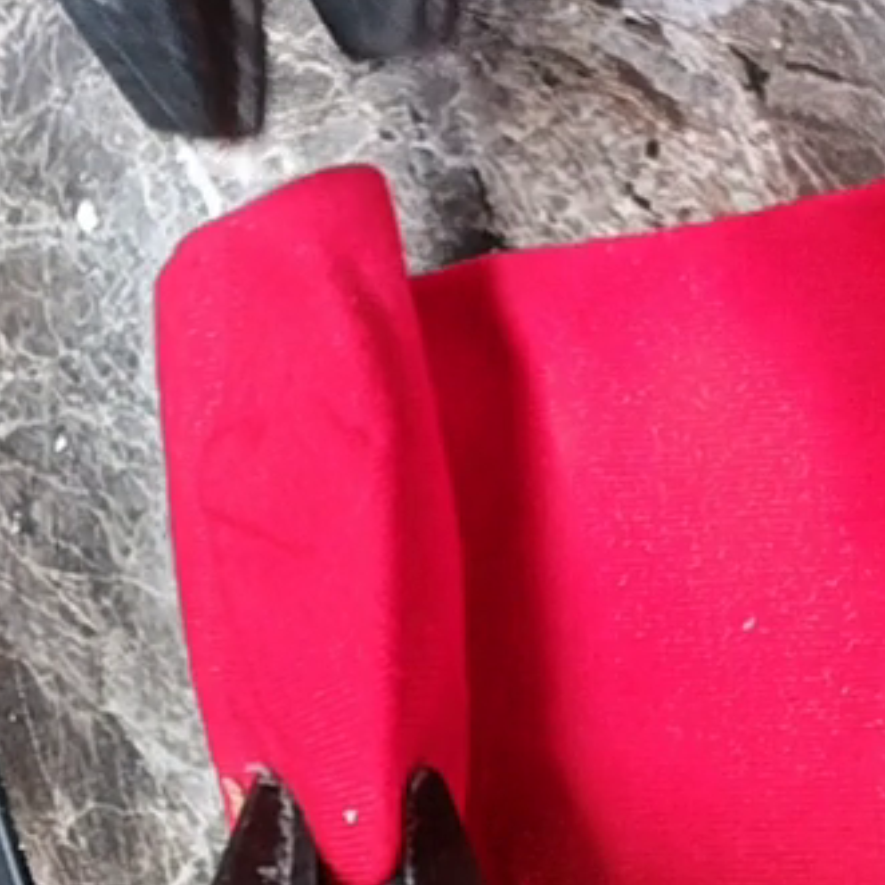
How far in front of the tool tip does the red fabric sock at (752, 546) sit along the gripper's pointing direction, ignoring sideways offset? Answer in centimetres.
About 1.5 centimeters
To get my fingers lined up with the red fabric sock at (752, 546), which way and how far do I move sideways? Answer in centimetres.
3.9 centimeters right
